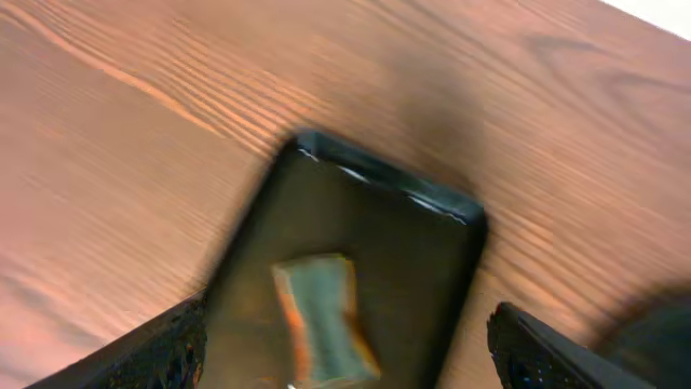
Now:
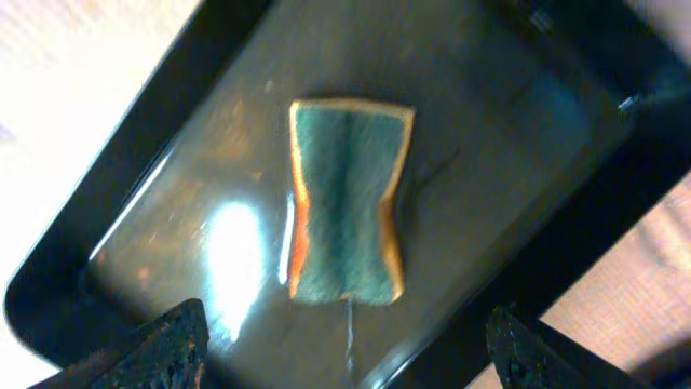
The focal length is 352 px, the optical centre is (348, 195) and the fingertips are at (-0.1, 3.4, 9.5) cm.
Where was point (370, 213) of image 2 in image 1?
[335, 319]
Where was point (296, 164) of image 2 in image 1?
[285, 303]
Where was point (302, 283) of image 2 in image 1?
[309, 380]
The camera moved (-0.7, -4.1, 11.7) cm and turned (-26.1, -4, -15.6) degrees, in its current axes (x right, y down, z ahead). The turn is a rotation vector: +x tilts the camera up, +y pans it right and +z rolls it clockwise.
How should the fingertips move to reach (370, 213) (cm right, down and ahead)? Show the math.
In image 1: (335, 319)
Lens distortion: small
Without the rotation = (335, 319) rotated by (26.1, 4, 15.6) degrees = (350, 151)
Shift in y = 151 - 213 = -62 px
Pixels from centre = 151 - 195 = -44 px
Depth = (focal length * move down - pixels from centre * move ahead) / shift = (352 * (-4.1) - (-44) * 11.7) / (-62) = (-1443.2 - (-514.8)) / (-62) = -928.4 / (-62) = 15.0 cm
Right of the camera = (x - centre x) * depth / focal length = (370 - 348) * 15.0 / 352 = 0.9 cm
Down from the camera = (y - centre y) * depth / focal length = (213 - 195) * 15.0 / 352 = 0.8 cm
Offset = (right, down, depth) - fingertips = (0.9, 0.8, 15.0) - (-0.1, 3.4, 9.5) = (1.0, -2.6, 5.5) cm
Is that point where the fingertips would close? no
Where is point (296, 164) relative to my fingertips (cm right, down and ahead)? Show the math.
In image 1: (285, 303)
Lens distortion: small
Without the rotation = (285, 303) rotated by (26.1, 4, 15.6) degrees = (307, 124)
Shift in y = 124 - 164 = -40 px
Pixels from centre = 124 - 195 = -71 px
Depth = (focal length * move down - pixels from centre * move ahead) / shift = (352 * (-4.1) - (-71) * 11.7) / (-40) = (-1443.2 - (-830.7)) / (-40) = -612.5 / (-40) = 15.3 cm
Right of the camera = (x - centre x) * depth / focal length = (296 - 348) * 15.3 / 352 = -2.3 cm
Down from the camera = (y - centre y) * depth / focal length = (164 - 195) * 15.3 / 352 = -1.3 cm
Offset = (right, down, depth) - fingertips = (-2.3, -1.3, 15.3) - (-0.1, 3.4, 9.5) = (-2.2, -4.7, 5.8) cm
Is that point where the fingertips would close? no
